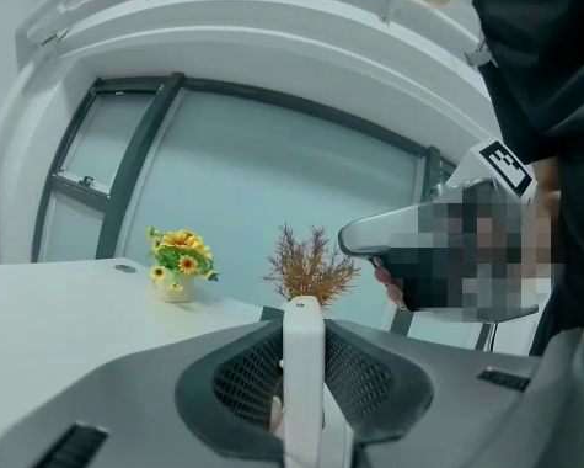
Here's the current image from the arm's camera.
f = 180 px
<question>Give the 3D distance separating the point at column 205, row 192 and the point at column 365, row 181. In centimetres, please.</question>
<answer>87.9 cm.</answer>
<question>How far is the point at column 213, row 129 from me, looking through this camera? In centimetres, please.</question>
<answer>93.6 cm.</answer>
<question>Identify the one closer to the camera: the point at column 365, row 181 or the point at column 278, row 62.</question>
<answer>The point at column 278, row 62.</answer>
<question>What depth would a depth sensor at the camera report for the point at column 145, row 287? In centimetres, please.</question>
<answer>41.5 cm.</answer>
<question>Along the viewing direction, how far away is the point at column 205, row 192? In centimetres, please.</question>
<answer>92.7 cm.</answer>
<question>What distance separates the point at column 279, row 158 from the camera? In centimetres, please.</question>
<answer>95.1 cm.</answer>
